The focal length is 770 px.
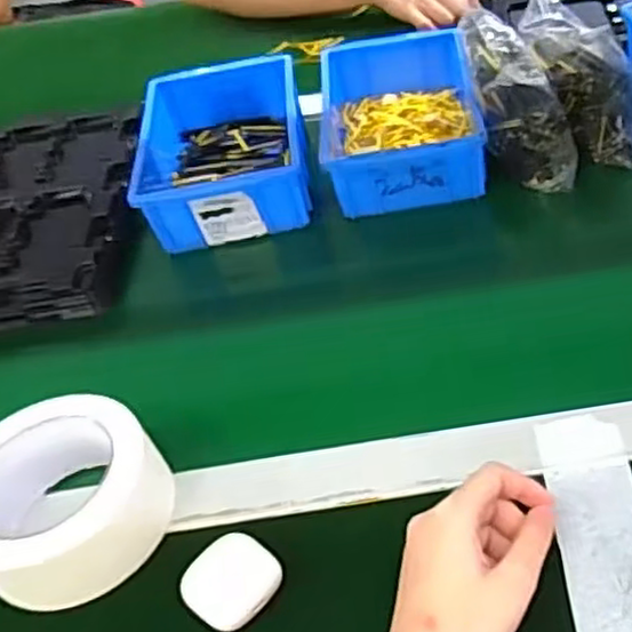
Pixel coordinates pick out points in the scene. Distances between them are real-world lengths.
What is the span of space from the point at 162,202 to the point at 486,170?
266mm

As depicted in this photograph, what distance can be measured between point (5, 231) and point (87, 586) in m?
0.385

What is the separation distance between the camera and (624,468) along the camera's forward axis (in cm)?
43.3

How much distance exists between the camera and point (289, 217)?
0.669 m

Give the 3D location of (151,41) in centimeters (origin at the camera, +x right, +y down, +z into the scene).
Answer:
(-20.7, -37.0, 110.0)

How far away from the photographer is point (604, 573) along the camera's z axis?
0.393 metres

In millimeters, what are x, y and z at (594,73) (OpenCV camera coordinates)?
(236, -205, 611)

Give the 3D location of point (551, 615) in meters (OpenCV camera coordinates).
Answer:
(0.125, 0.157, 0.387)

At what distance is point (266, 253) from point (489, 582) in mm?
398

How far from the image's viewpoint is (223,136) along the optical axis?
0.792 metres

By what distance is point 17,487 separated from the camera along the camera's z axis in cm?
51.8

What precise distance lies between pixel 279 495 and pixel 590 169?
0.398 meters

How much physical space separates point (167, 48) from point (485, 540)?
879mm

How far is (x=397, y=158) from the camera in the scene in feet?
2.054

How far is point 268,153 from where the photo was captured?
2.502 ft

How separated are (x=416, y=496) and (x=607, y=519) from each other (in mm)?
112

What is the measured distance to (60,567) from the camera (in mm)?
452

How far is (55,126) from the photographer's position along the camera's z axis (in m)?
0.840
